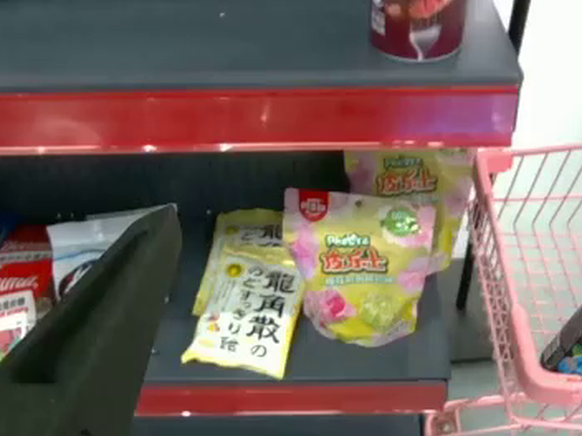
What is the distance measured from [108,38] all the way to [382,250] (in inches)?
13.26

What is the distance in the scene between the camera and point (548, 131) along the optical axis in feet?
5.871

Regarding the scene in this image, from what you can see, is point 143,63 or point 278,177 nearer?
point 143,63

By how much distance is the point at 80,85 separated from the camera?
0.376 m

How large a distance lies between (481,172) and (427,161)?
10.1cm

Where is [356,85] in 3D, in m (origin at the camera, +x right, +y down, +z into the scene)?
(0.043, -0.085, 0.354)

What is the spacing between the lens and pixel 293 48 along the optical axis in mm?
389

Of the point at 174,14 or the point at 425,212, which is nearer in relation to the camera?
the point at 174,14

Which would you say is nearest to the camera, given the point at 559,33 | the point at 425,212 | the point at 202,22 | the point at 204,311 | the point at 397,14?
the point at 397,14

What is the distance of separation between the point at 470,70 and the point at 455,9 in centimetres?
3.9

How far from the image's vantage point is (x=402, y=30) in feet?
1.156

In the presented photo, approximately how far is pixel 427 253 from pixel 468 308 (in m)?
0.776

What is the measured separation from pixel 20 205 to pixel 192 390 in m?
0.424

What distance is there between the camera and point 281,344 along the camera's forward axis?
2.225 ft

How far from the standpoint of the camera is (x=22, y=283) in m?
0.744

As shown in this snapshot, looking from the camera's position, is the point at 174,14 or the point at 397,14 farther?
the point at 174,14

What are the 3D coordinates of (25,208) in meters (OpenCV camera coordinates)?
(-0.407, -0.012, 0.885)

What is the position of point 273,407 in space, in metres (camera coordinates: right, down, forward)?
(-0.021, 0.237, 0.673)

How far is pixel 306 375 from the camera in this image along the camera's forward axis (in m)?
0.663

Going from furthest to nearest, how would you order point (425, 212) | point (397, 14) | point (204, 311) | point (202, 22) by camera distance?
point (204, 311)
point (425, 212)
point (202, 22)
point (397, 14)

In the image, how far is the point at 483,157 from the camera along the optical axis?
0.604m

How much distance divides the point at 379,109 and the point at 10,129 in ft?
0.808

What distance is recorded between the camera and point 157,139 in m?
0.378
